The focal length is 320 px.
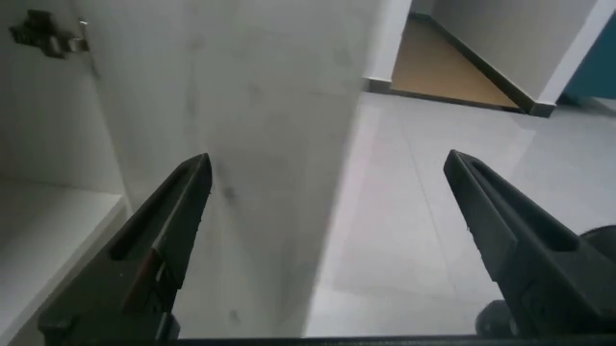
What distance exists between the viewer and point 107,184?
1.540 feet

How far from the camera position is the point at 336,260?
867mm

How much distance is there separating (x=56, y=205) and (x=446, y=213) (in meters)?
1.07

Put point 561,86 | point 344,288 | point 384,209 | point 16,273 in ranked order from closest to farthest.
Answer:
point 16,273, point 344,288, point 384,209, point 561,86

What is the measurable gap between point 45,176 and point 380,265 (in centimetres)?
76.8

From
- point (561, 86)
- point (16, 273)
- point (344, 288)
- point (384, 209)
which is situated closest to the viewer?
point (16, 273)

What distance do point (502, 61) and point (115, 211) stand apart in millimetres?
2423

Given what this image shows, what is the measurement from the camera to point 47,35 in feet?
1.12

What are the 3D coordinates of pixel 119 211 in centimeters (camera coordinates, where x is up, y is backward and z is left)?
(-5.5, -49.0, 29.1)

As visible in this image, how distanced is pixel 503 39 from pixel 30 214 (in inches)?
101.64

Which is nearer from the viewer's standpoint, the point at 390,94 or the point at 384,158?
the point at 384,158

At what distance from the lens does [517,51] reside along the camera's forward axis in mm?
1963

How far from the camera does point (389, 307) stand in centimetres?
78.6

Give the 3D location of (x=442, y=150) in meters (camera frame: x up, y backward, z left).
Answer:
(0.122, -1.441, -0.626)

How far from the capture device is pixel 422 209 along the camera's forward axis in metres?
1.10

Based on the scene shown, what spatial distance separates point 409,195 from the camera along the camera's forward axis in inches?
45.18

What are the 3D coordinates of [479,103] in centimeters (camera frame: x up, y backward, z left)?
(44.8, -189.7, -105.6)

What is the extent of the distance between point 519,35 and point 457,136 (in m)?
0.99

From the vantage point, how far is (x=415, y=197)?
44.99 inches

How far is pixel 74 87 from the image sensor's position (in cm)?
38.2

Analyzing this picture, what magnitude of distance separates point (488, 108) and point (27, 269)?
219.2cm

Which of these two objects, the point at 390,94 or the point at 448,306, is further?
the point at 390,94

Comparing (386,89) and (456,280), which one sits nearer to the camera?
(456,280)
